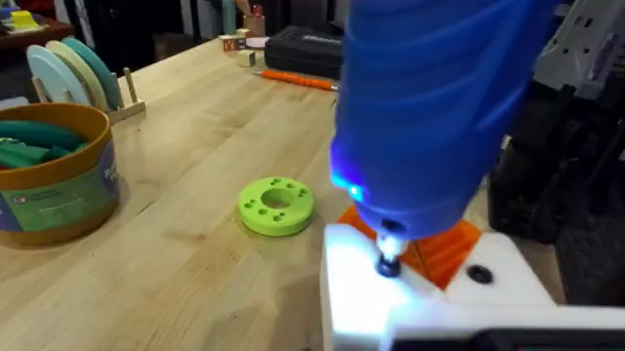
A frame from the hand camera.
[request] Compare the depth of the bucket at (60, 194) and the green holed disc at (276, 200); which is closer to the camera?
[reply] bucket
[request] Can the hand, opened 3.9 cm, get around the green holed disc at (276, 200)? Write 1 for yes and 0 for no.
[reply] 0
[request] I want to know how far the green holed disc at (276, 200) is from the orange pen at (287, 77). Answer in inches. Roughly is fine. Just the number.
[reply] 16
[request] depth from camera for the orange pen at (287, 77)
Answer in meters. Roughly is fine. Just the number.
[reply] 0.75
